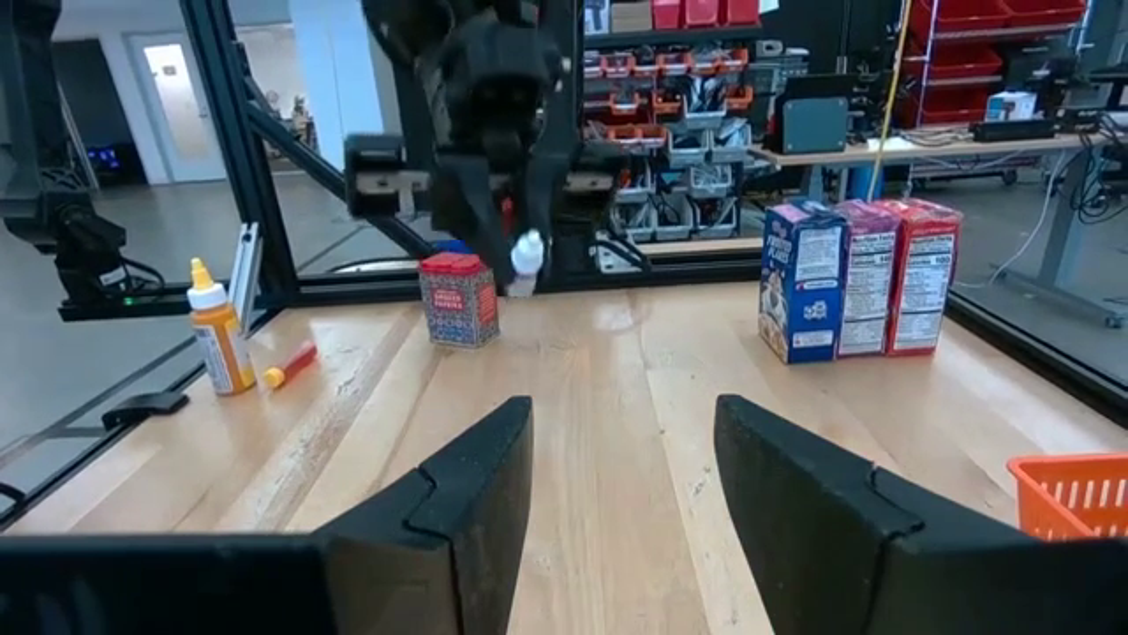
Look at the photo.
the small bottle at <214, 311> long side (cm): 12.0
